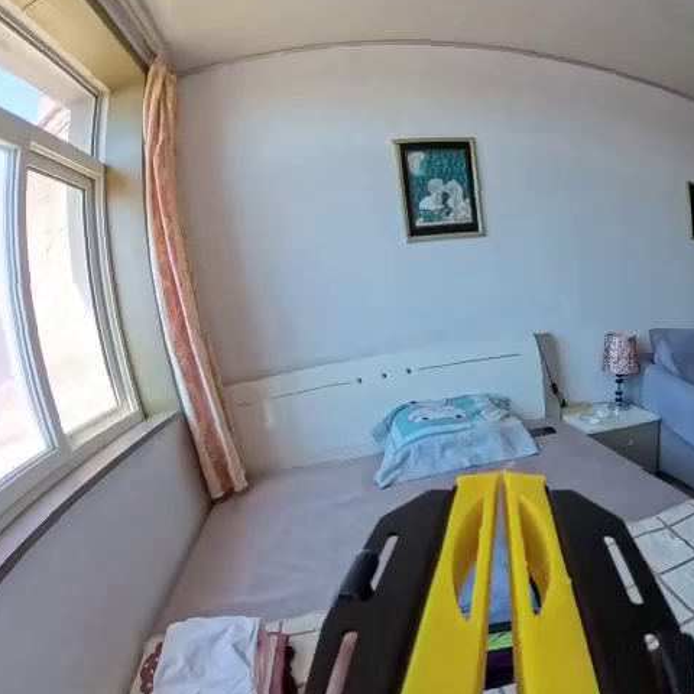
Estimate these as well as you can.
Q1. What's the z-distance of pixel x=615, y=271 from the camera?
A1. approx. 2.457 meters

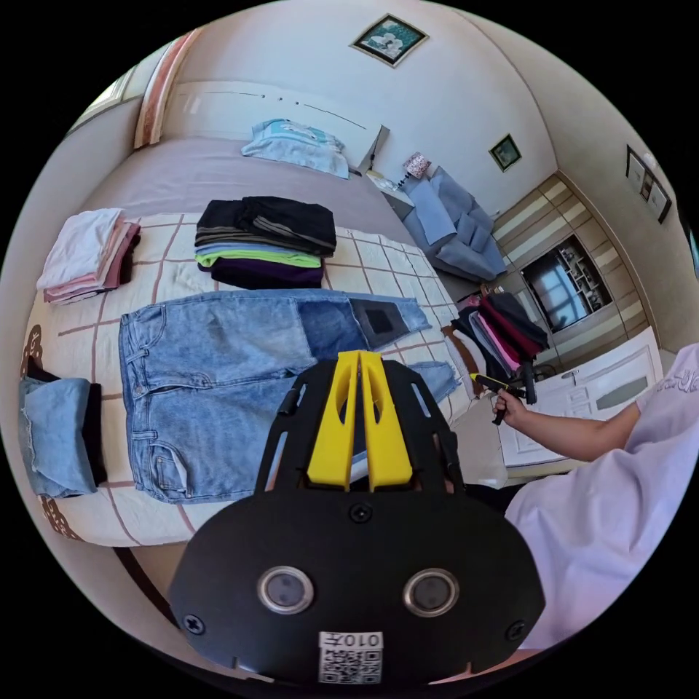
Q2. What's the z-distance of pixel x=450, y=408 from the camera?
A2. approx. 0.777 meters

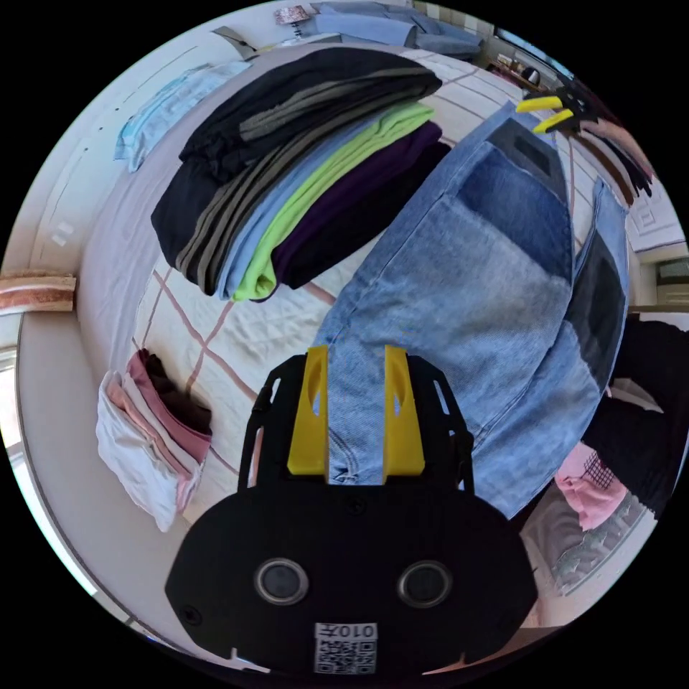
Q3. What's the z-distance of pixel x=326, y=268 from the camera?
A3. approx. 0.254 meters

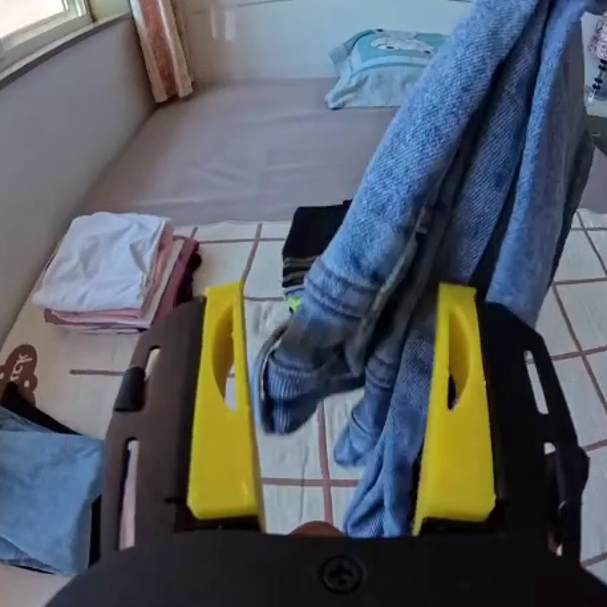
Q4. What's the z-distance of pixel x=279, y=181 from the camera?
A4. approx. 1.173 meters

